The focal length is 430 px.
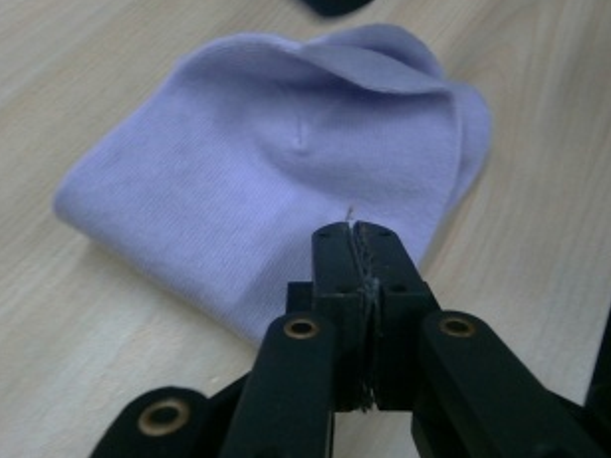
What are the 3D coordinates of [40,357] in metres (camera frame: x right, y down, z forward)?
(-0.064, 0.031, 0.106)

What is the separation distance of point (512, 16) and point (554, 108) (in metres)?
0.051

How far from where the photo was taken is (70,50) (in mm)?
148

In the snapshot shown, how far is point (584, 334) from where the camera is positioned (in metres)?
0.122

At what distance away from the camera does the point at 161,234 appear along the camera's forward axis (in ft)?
0.353

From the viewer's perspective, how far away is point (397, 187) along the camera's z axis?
0.118 m

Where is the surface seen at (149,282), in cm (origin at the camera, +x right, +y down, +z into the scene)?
(-4.2, 1.4, 11.7)

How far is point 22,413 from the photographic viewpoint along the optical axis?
10.0 cm

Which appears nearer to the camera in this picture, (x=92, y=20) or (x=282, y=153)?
(x=282, y=153)

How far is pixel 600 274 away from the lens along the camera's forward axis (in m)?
0.131

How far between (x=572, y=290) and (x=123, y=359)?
0.128 meters

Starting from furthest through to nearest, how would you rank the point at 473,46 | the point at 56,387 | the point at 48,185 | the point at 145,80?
1. the point at 473,46
2. the point at 145,80
3. the point at 48,185
4. the point at 56,387

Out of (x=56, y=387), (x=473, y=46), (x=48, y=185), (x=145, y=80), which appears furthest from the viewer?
(x=473, y=46)

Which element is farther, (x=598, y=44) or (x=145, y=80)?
(x=598, y=44)

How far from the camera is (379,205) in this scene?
0.118 m

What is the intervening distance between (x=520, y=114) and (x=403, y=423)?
11.9cm

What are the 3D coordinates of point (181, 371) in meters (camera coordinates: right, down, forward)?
(-0.031, 0.035, 0.107)

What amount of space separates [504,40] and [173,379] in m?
0.176

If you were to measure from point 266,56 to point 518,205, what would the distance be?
93 millimetres

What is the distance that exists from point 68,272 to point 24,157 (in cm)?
4.1

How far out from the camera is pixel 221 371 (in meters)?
0.108

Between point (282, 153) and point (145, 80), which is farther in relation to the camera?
point (145, 80)

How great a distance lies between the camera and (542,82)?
0.166 m
